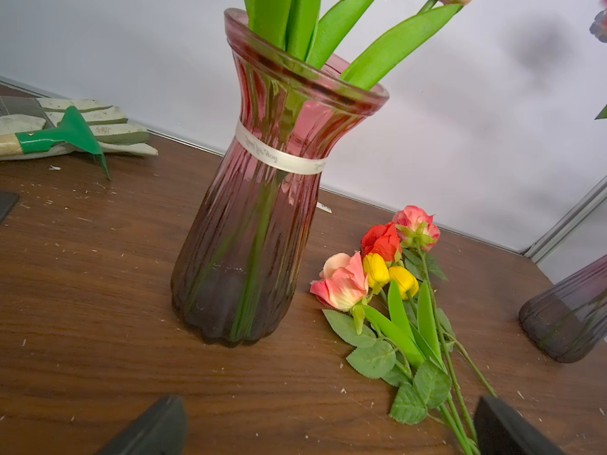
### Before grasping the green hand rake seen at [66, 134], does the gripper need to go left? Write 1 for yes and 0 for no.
1

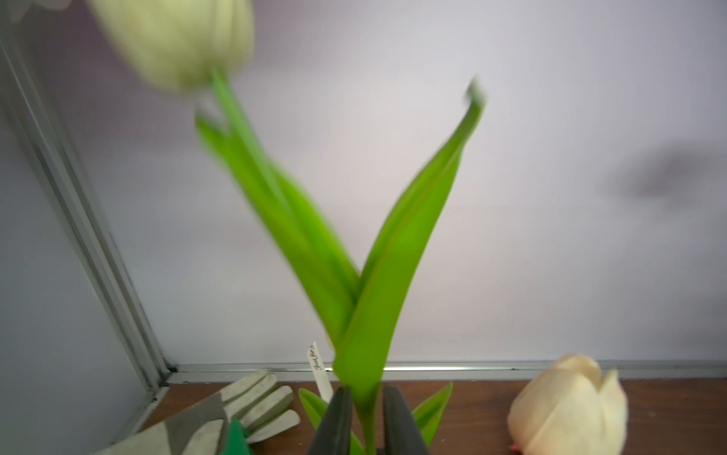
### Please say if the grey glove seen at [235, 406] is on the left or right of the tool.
Left

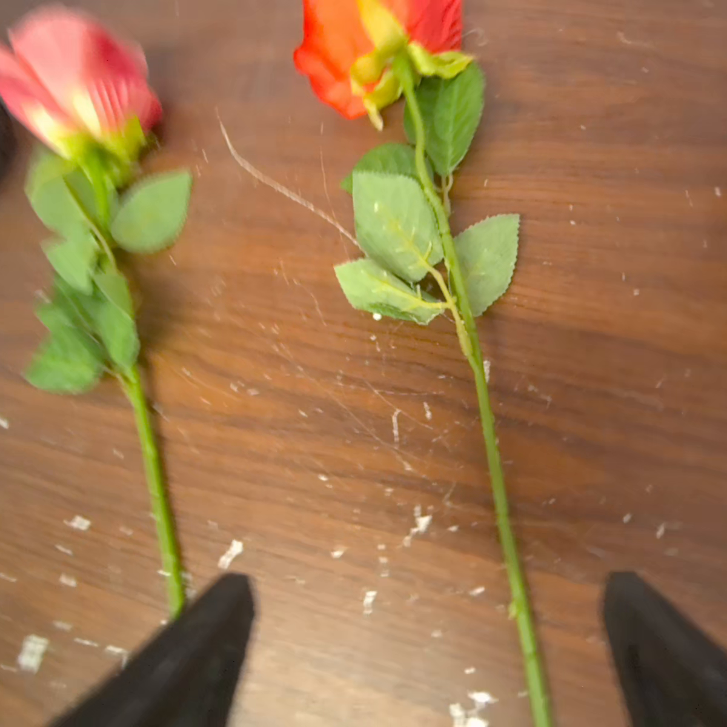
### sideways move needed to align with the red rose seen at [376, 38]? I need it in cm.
1.5 centimetres left

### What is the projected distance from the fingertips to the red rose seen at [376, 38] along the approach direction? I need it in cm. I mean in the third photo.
Approximately 17.0 centimetres

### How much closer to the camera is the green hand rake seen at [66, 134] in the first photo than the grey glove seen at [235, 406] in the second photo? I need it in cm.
9.8 centimetres

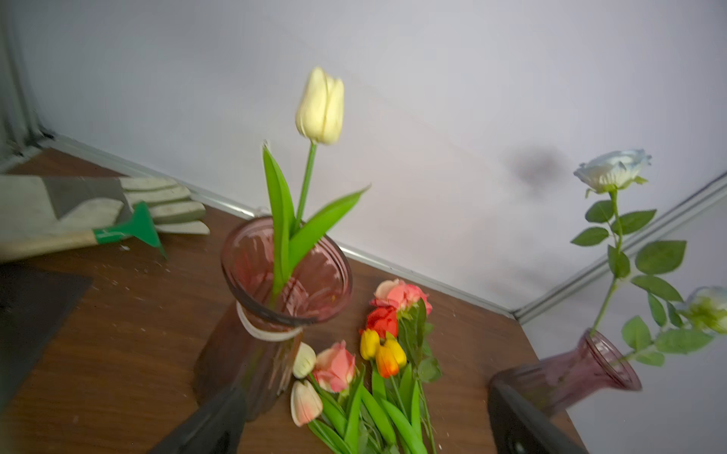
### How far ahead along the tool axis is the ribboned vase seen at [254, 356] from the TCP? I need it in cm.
Approximately 9.6 centimetres

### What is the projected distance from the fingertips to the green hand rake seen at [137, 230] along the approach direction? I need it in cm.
Approximately 25.0 centimetres

